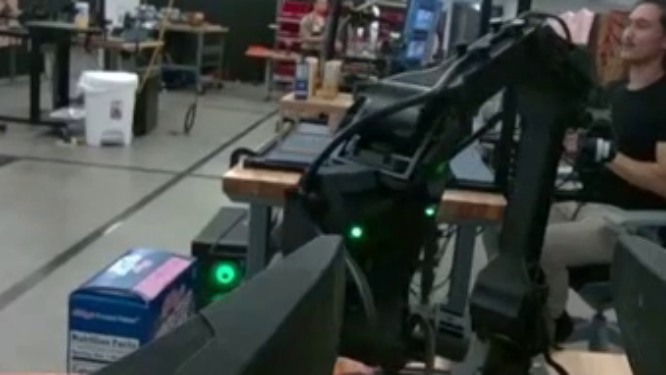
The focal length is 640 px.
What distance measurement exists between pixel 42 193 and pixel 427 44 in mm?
2669

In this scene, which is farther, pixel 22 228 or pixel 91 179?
pixel 91 179

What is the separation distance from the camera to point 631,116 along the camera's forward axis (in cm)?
203.0

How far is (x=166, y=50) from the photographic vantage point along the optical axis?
622.7cm

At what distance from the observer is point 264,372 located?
7.2 cm

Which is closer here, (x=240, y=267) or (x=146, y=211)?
(x=240, y=267)

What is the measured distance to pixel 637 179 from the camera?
2.03 m

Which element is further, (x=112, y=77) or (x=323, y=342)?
(x=112, y=77)

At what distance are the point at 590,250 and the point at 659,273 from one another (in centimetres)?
220.6

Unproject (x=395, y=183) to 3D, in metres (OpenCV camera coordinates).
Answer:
(0.047, -0.003, 0.462)

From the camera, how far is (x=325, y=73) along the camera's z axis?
7.309ft

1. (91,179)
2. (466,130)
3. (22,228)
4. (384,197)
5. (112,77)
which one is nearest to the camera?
(384,197)

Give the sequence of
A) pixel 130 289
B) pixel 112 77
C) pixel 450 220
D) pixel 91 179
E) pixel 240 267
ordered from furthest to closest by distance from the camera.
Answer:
pixel 112 77, pixel 91 179, pixel 240 267, pixel 450 220, pixel 130 289

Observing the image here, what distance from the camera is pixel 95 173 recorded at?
190.44 inches

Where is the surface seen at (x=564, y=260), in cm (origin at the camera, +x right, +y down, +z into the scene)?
(81.6, 25.7, 215.8)

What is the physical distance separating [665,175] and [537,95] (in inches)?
63.62

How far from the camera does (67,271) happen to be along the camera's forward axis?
10.498ft

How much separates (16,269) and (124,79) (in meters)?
2.86

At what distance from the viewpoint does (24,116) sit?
234.92 inches

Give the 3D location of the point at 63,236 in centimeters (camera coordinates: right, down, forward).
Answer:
(-139.9, 25.4, 362.2)

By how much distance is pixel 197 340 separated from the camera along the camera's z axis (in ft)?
0.24

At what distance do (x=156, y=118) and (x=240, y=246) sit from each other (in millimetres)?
4490

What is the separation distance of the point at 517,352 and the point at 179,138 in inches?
224.05
